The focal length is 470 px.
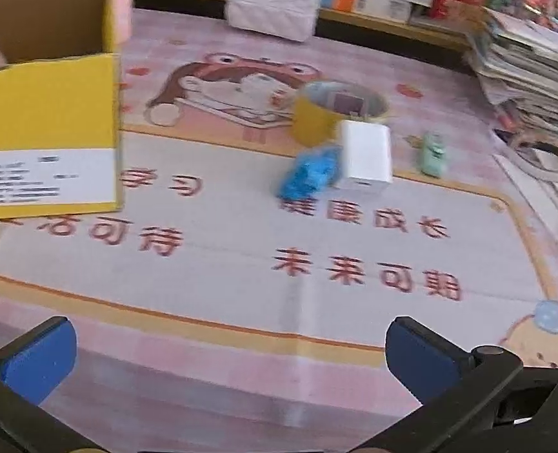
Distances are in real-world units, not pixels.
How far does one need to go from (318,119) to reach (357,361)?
0.222 meters

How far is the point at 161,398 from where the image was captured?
0.817 ft

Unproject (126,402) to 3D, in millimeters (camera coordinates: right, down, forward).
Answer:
(-86, 103, 255)

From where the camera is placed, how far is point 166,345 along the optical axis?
251mm

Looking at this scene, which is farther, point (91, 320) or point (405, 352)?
point (91, 320)

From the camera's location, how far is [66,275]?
27.1 centimetres

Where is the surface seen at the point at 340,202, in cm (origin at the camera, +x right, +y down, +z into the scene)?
(4.8, -1.8, 37.5)

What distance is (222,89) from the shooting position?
0.490 metres

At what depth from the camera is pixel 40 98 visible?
0.246 metres

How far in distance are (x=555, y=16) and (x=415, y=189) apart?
1.715 feet

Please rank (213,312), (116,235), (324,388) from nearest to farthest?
(324,388) < (213,312) < (116,235)

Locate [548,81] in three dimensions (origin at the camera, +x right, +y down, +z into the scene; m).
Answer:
(0.334, -0.170, 0.503)

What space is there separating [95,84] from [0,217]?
12.1cm

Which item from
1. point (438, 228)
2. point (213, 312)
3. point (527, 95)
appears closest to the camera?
point (213, 312)

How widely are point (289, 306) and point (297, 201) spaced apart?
0.104m

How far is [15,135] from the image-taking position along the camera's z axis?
255mm

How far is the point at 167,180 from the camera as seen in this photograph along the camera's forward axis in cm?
35.8

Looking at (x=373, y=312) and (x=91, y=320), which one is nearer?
(x=91, y=320)

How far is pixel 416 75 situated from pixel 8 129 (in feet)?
1.792

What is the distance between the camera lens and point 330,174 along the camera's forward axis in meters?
0.362

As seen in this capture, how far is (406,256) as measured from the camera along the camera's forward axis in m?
0.341

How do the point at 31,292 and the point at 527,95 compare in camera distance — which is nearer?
the point at 31,292

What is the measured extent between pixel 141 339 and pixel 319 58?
0.479 m
